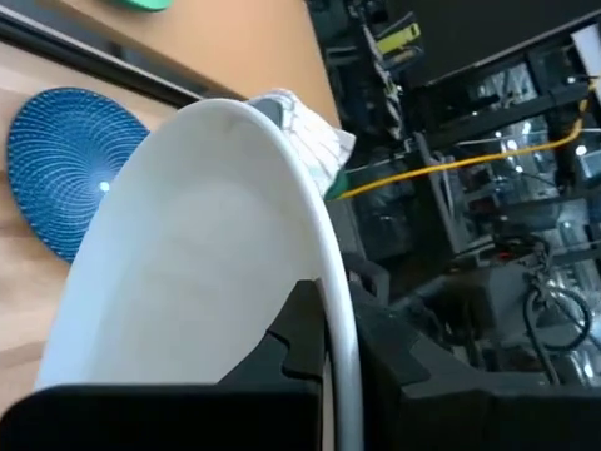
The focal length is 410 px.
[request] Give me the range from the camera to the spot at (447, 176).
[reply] Estimated at 119 cm.
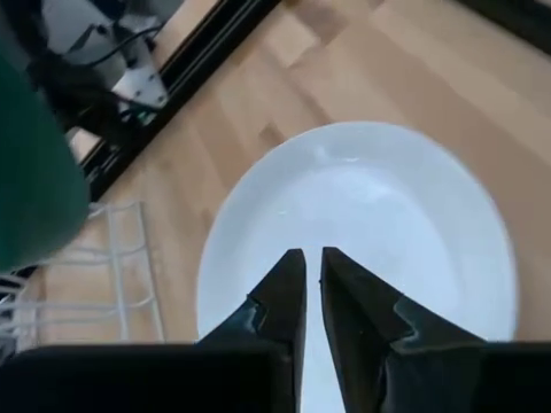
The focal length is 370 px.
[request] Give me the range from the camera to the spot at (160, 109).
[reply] Estimated at 49 cm.
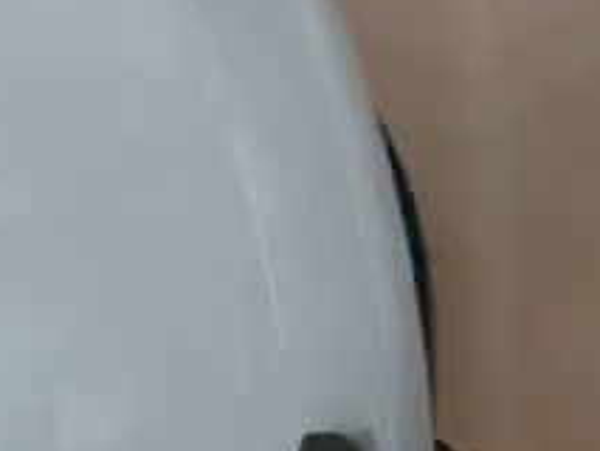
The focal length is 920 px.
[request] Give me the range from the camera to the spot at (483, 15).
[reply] Estimated at 21 cm.
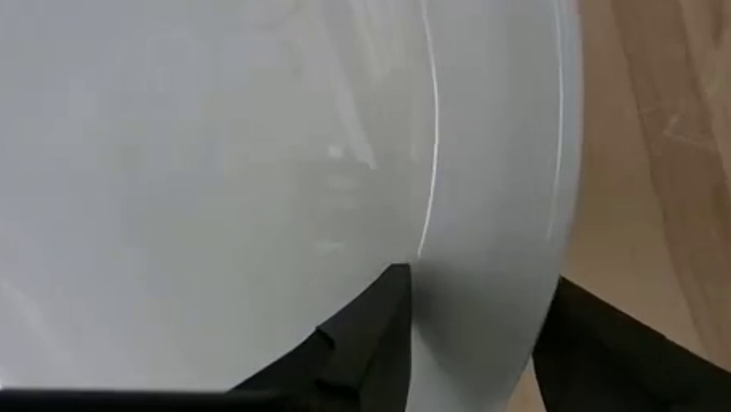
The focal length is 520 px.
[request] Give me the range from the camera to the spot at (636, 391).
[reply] Estimated at 6 cm.
